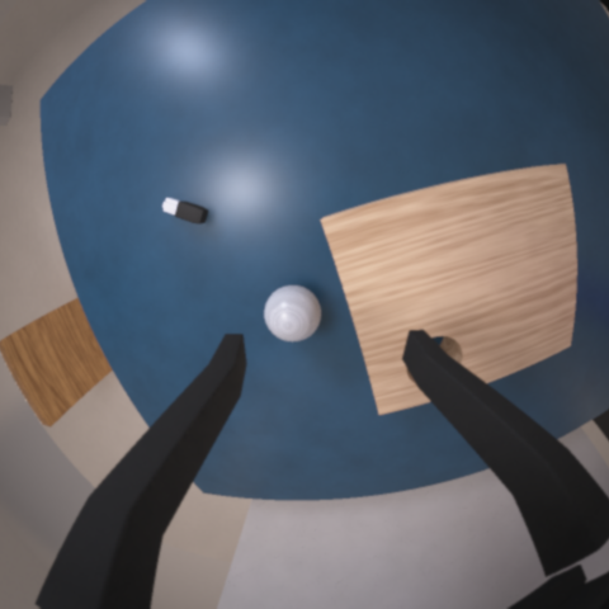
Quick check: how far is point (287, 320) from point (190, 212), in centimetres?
roughly 11.6 centimetres
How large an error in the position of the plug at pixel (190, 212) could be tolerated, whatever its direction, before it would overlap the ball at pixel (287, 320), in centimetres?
roughly 8.2 centimetres
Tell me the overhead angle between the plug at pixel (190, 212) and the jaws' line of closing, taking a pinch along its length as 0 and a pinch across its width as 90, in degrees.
roughly 21°
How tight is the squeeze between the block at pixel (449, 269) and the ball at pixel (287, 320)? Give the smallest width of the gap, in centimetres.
roughly 2.2 centimetres
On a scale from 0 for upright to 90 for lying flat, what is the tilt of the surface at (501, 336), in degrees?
roughly 90°
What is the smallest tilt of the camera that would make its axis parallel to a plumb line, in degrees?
roughly 22°
